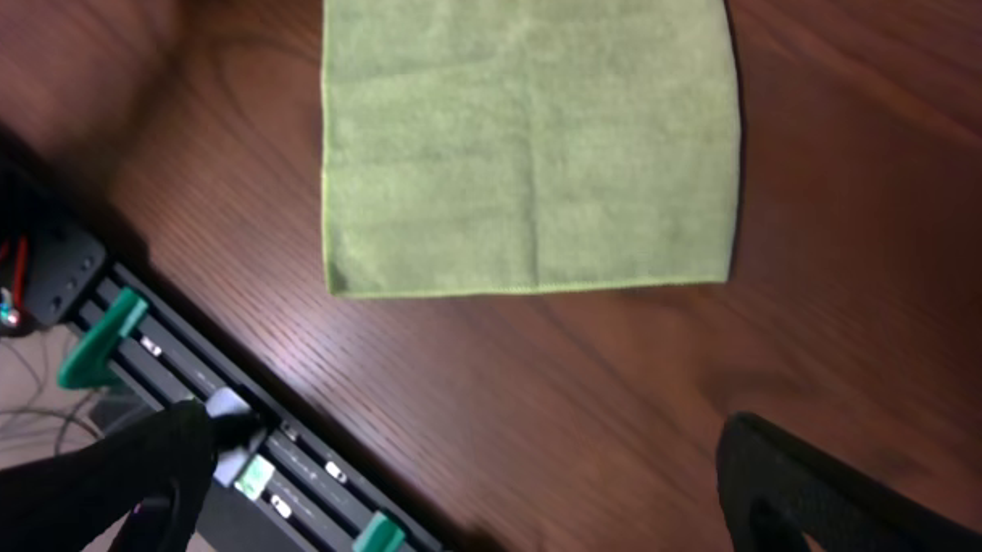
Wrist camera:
**Question:** How far sideways must you move the gripper to be aligned with the cloth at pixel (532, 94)?
(a) left 48 mm (b) right 48 mm
**Answer:** b

**Question:** Going 440 mm along the direction the fingers point: short of the cloth still?
(a) Yes (b) No
**Answer:** b

**Question:** As seen by the hand camera, should the hand move up or down to line up on the cloth?
(a) down (b) up
**Answer:** b

